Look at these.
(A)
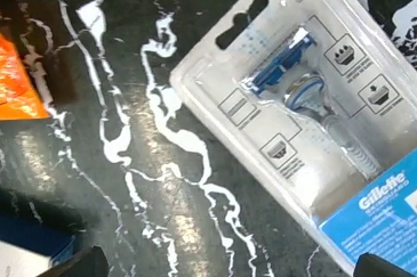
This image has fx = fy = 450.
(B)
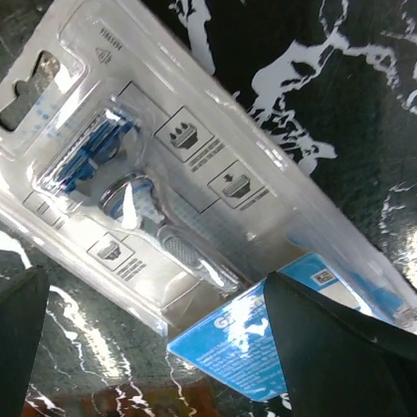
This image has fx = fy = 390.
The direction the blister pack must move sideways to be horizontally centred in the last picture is right.
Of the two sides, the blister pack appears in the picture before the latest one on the right.
